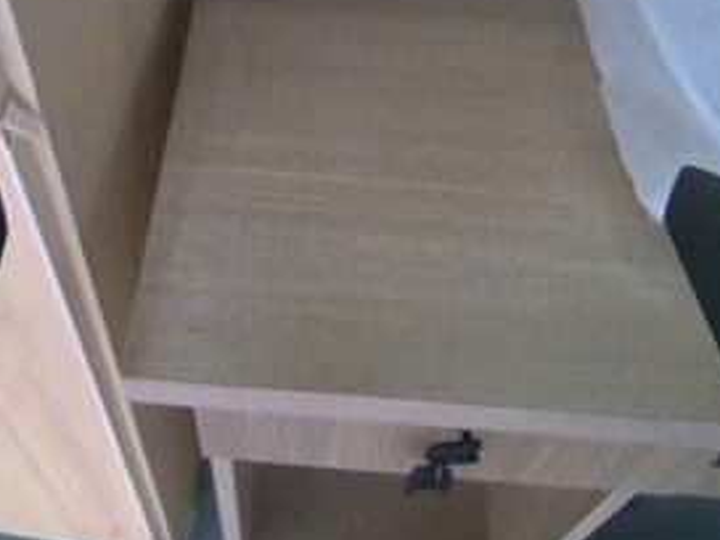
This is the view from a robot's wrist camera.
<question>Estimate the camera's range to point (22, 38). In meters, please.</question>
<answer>About 0.320 meters</answer>
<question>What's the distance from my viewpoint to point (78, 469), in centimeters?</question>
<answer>About 70.1 centimeters</answer>
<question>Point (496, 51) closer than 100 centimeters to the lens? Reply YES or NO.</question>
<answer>YES</answer>
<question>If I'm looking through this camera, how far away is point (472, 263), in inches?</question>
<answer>About 17.7 inches</answer>
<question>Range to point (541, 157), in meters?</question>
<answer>About 0.493 meters</answer>
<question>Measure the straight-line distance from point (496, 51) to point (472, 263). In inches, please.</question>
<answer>About 6.1 inches</answer>
